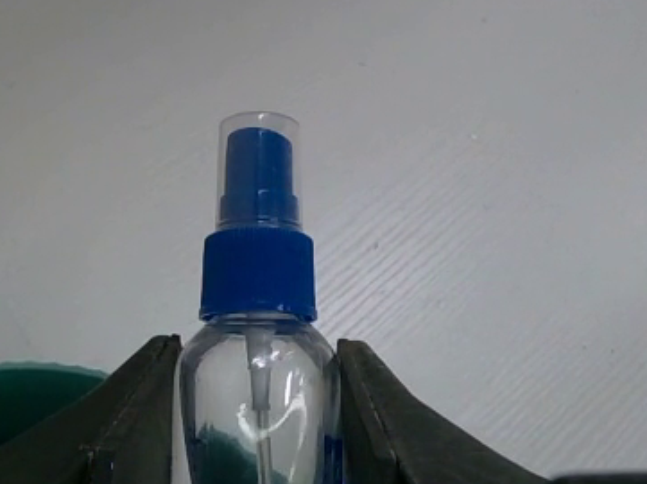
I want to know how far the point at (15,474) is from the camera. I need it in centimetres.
About 7.5cm
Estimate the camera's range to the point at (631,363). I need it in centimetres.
About 29.7cm
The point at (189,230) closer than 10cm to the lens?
No
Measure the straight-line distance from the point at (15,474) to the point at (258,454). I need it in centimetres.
About 4.8cm
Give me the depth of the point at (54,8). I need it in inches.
About 13.6in
